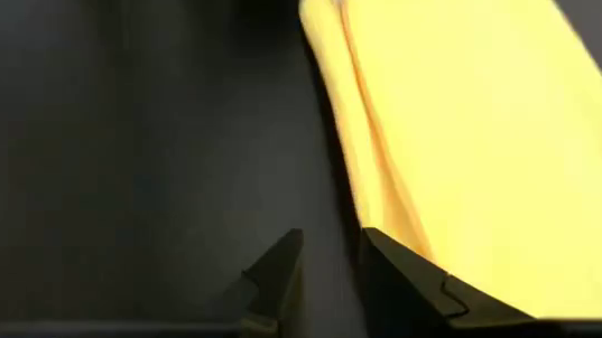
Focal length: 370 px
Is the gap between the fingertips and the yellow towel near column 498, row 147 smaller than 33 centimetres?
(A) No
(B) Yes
(B) Yes
